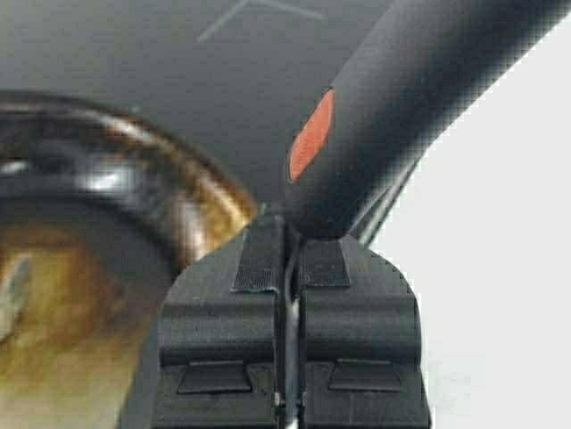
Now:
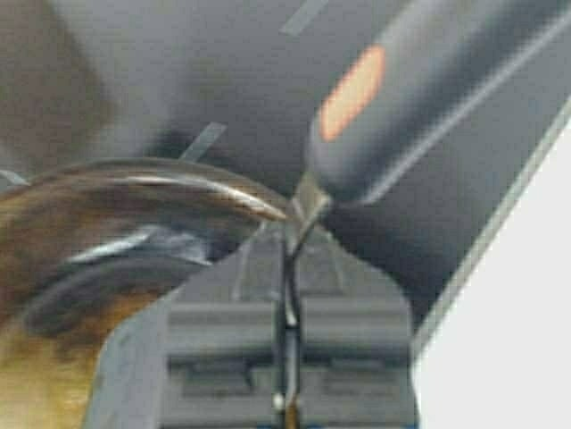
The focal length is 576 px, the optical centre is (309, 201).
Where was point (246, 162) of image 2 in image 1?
[170, 123]
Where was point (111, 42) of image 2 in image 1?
[33, 38]
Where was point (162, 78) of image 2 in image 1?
[86, 63]
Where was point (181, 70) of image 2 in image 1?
[104, 57]
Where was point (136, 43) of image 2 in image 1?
[60, 39]
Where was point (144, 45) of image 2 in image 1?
[68, 40]
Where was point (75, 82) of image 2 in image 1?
out of view
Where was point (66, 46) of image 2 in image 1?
out of view
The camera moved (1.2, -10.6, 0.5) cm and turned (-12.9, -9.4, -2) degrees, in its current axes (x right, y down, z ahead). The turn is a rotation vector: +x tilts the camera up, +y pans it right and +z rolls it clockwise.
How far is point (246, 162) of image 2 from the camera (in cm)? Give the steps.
Match in image 1: (170, 123)
Lens distortion: small
Without the rotation = (170, 123) rotated by (12.9, 9.4, 2) degrees = (267, -15)
Shift in y = -15 - 162 = -177 px
Pixels from centre = -15 - 201 = -216 px
Depth = (focal length * move down - pixels from centre * move ahead) / shift = (576 * (-10.6) - (-216) * 0.5) / (-177) = (-6105.6 - (-108)) / (-177) = -5997.6 / (-177) = 33.9 cm
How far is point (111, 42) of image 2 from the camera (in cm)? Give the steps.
Match in image 1: (33, 38)
Lens distortion: small
Without the rotation = (33, 38) rotated by (12.9, 9.4, 2) degrees = (130, -107)
Shift in y = -107 - 42 = -149 px
Pixels from centre = -107 - 201 = -308 px
Depth = (focal length * move down - pixels from centre * move ahead) / shift = (576 * (-10.6) - (-308) * 0.5) / (-149) = (-6105.6 - (-154)) / (-149) = -5951.6 / (-149) = 39.9 cm
